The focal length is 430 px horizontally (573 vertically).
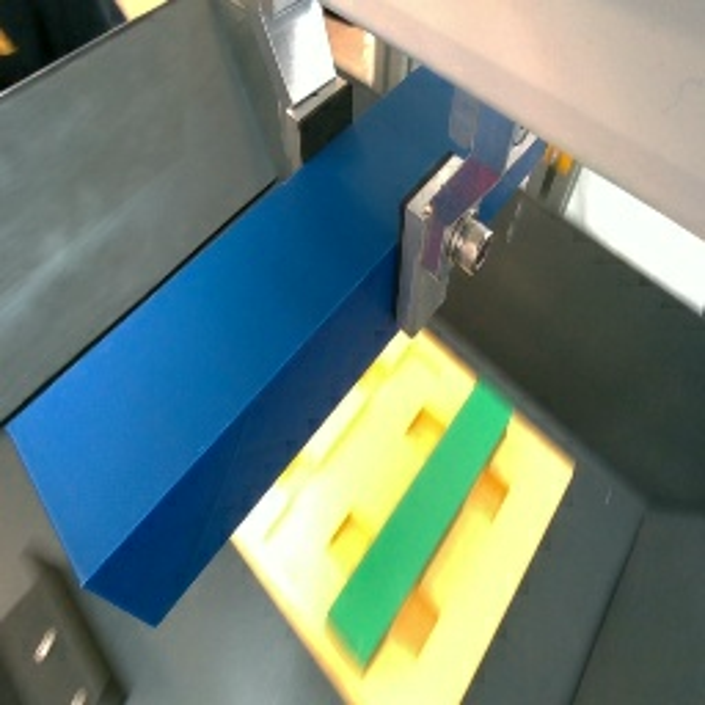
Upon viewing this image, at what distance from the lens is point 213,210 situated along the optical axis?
0.566 m

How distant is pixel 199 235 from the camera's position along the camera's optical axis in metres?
0.558

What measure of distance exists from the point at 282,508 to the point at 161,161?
364 mm

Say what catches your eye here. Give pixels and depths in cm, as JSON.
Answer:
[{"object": "green bar", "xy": [428, 513], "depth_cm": 33.4}, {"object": "board", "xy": [524, 552], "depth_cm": 34.5}]

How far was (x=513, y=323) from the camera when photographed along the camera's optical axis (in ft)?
1.456

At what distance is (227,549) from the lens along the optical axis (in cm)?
40.1

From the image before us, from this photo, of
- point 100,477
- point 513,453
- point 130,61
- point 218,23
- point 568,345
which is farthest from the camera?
point 218,23

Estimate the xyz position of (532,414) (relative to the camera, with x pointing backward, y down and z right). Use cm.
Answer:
(-45.9, 5.0, 20.2)

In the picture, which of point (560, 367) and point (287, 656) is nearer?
point (287, 656)

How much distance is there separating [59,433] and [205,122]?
514mm

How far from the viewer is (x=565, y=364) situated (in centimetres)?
41.8

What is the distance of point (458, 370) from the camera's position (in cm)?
42.1

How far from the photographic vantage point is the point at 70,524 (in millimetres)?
97

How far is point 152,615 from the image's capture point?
11.8cm

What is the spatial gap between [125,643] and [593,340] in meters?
0.460

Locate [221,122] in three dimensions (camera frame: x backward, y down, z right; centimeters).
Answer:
(-56.2, -22.7, -16.2)

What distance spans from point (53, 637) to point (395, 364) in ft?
1.150
